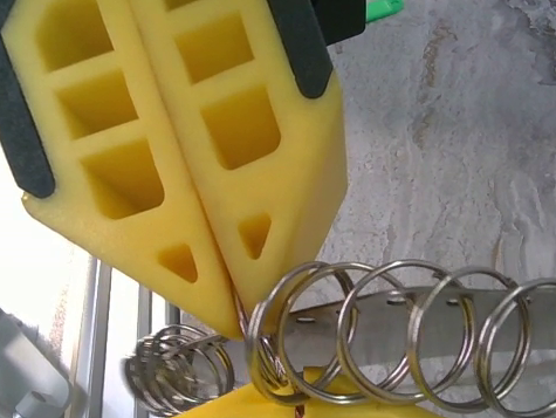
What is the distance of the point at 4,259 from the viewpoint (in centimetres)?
33.7

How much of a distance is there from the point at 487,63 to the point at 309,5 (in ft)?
0.942

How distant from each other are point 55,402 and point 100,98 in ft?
0.765

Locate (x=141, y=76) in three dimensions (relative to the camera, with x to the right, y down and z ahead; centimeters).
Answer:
(-2.0, -1.9, 6.9)

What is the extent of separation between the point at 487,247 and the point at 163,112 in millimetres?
218

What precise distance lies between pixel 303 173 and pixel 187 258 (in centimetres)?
2.2

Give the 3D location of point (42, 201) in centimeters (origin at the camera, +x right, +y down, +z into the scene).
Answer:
(-3.5, -0.1, 6.8)

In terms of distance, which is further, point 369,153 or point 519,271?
point 369,153

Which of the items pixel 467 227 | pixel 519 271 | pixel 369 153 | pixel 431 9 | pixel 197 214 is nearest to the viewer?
pixel 197 214

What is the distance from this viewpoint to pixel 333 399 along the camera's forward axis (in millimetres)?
73

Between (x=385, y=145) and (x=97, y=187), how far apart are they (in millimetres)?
249

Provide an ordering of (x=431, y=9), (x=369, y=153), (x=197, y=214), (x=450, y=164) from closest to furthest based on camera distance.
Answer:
1. (x=197, y=214)
2. (x=450, y=164)
3. (x=369, y=153)
4. (x=431, y=9)

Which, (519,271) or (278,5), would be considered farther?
(519,271)

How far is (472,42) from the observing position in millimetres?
324

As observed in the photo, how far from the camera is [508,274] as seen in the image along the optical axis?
0.754 ft

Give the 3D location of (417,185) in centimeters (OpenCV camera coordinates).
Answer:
(8.4, -1.4, 27.3)

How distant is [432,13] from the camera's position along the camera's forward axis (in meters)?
0.352

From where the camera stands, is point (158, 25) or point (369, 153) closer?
point (158, 25)

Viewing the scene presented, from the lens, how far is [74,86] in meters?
0.069

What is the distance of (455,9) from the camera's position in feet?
1.138

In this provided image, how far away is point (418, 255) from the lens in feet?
0.818

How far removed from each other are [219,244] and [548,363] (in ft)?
0.658

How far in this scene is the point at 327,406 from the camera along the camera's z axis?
0.074 m
